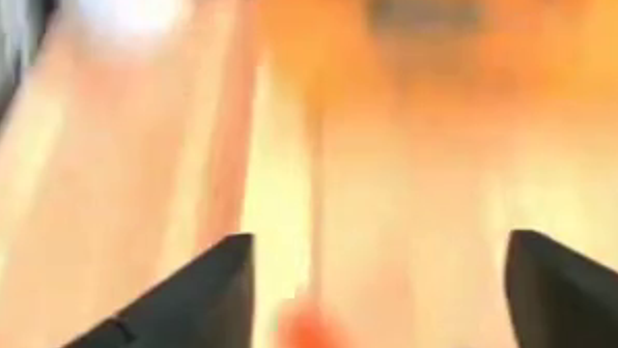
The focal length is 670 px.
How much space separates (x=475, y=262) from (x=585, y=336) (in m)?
0.278

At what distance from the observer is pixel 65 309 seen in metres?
0.371

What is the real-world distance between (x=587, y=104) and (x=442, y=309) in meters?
0.172

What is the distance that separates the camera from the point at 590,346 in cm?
8.0

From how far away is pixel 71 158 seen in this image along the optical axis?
0.453 meters

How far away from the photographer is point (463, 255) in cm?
35.6

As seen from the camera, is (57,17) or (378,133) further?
(57,17)

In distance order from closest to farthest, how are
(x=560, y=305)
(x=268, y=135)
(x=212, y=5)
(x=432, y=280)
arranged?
(x=560, y=305)
(x=432, y=280)
(x=268, y=135)
(x=212, y=5)

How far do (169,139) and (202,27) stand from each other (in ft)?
0.407

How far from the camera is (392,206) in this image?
38.5 cm

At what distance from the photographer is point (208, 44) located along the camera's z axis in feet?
1.685

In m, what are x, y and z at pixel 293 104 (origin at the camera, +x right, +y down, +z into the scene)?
(-0.010, -0.047, 0.453)

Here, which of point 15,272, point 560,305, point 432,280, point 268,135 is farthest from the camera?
point 268,135

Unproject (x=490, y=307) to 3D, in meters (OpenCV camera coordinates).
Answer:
(0.090, 0.066, 0.334)

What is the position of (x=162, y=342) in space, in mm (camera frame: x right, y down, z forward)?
(-15, 17, 69)

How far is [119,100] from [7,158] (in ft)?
0.281

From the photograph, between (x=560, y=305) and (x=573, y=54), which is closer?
(x=560, y=305)

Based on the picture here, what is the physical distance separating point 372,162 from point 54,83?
26.2 centimetres

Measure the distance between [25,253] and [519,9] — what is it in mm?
367

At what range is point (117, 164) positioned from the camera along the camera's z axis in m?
0.441

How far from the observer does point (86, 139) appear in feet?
1.515

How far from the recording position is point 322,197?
39.6 centimetres

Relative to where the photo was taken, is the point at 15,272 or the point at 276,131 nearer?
the point at 15,272
